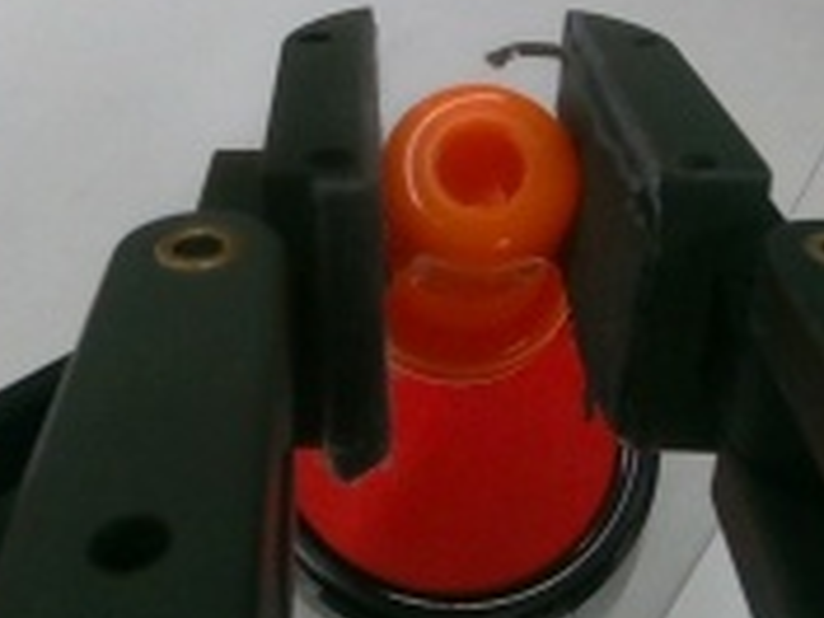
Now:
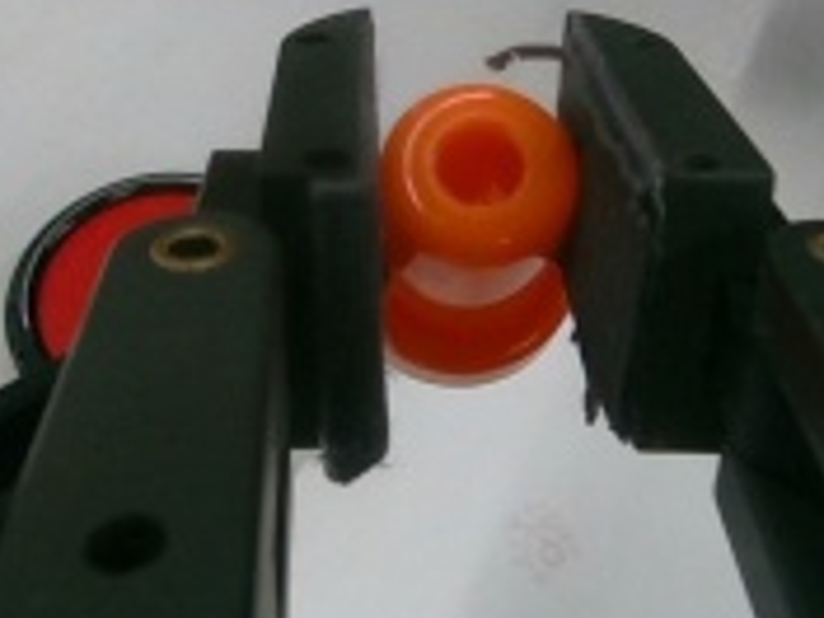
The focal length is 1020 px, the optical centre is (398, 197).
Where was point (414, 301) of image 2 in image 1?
moved
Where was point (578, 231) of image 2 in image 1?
on the gripper
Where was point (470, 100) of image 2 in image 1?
moved
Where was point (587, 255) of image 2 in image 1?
on the gripper
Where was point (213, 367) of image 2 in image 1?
on the gripper
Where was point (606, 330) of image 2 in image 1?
on the gripper
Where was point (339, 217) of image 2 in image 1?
on the gripper
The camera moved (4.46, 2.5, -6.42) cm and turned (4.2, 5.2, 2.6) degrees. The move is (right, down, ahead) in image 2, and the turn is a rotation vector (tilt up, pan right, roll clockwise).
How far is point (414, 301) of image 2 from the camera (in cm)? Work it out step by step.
Same point in image 1: it moved, so can't triangulate
Depth by eye ≈ 10.4 cm
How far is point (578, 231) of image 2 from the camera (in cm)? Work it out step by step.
Same point in image 1: it moves with the camera, so can't triangulate
Depth by eye ≈ 10.0 cm
